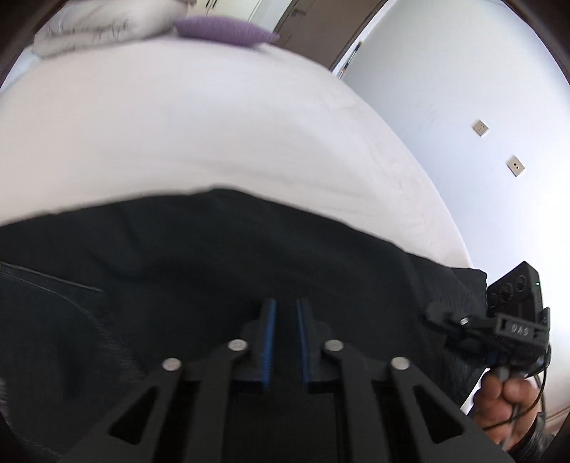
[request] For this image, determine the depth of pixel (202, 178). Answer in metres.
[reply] 0.185m
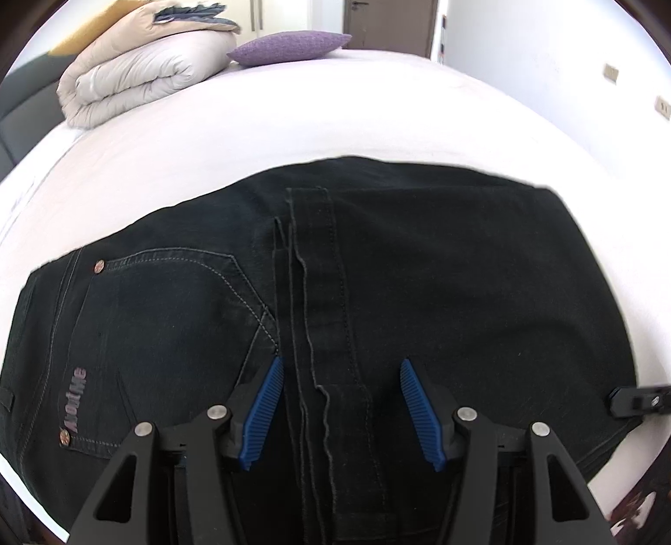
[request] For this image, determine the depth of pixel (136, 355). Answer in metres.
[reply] 0.107m
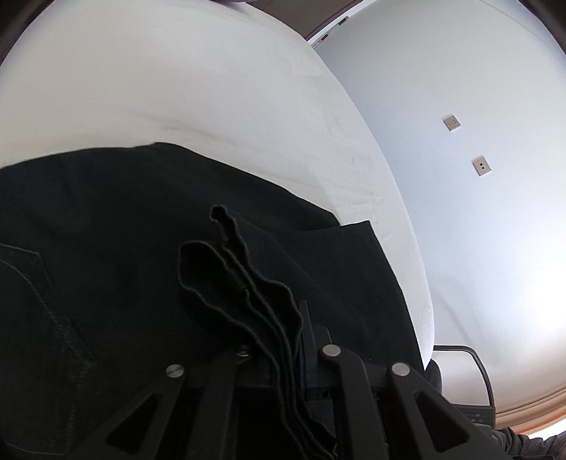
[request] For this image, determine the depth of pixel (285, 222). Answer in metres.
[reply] 0.206m
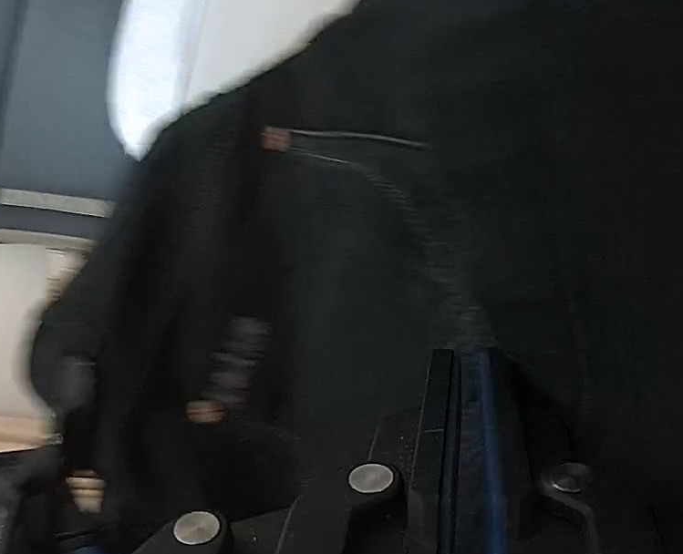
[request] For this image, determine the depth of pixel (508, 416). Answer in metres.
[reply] 0.099m
